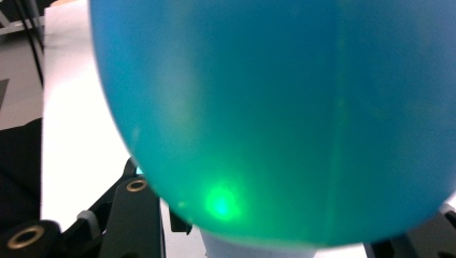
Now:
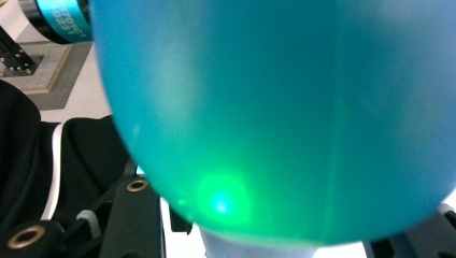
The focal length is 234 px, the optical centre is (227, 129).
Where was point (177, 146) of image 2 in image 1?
moved
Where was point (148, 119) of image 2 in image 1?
moved
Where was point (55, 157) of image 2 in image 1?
out of view
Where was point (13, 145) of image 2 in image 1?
out of view
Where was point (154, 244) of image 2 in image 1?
on the gripper
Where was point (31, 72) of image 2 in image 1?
out of view
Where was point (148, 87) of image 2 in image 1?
moved
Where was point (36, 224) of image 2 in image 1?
on the gripper
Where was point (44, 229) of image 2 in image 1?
on the gripper
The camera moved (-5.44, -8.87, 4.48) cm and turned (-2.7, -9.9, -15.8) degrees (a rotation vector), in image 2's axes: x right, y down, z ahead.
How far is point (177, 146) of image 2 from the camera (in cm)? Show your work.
In image 1: it moved, so can't triangulate
Depth ~ 5.7 cm
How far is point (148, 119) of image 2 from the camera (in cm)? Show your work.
In image 1: it moved, so can't triangulate
Depth ~ 5.7 cm
